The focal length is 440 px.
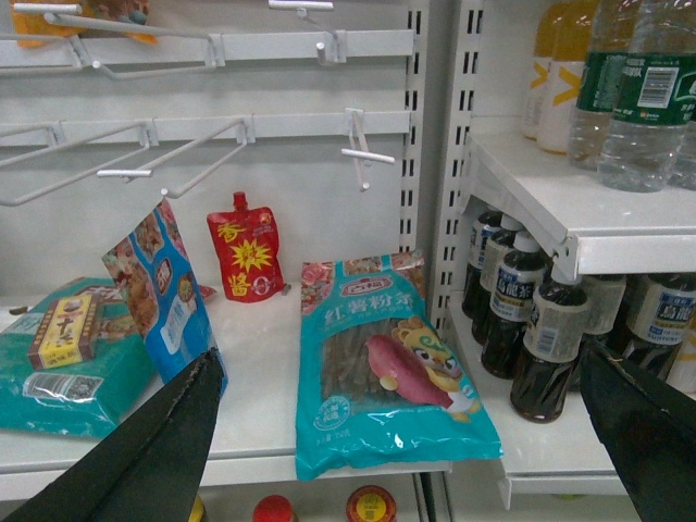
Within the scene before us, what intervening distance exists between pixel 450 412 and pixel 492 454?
5.4 cm

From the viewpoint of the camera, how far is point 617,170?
41.3 cm

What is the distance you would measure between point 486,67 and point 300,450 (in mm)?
540

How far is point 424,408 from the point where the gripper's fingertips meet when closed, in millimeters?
368

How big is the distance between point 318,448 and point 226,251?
33.9 centimetres

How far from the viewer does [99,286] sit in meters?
0.61

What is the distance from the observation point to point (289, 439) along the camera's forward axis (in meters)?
0.46

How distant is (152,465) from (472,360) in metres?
0.62

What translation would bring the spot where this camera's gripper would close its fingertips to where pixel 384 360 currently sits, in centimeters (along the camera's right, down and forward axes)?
(2.1, 7.7, 39.6)

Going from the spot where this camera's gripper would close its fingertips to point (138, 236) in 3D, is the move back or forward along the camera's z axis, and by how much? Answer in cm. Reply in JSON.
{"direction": "forward", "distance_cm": 30.0}

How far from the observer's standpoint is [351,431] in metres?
0.43

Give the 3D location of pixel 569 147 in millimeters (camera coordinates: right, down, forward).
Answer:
(238, -141, 492)

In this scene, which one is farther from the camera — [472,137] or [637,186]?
[472,137]

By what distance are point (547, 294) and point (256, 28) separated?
18.72 inches

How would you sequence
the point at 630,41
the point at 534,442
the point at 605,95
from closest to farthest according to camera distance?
the point at 630,41
the point at 605,95
the point at 534,442

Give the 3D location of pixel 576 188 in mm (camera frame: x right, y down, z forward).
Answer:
(212, -81, 423)

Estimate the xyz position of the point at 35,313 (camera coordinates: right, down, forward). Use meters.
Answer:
(-0.407, 0.053, 0.551)

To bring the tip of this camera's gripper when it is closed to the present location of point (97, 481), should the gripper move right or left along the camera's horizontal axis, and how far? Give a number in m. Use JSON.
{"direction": "left", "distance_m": 0.047}

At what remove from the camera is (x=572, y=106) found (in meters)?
0.49

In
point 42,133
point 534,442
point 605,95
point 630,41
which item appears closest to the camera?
point 630,41

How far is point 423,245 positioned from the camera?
76.2 cm

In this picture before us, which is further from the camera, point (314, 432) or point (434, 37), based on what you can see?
point (434, 37)

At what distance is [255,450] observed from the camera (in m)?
0.45

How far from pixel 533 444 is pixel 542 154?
34.9 cm

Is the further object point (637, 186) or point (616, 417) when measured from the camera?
point (637, 186)

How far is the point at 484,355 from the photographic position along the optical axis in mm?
628

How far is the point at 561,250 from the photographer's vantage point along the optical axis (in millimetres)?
351
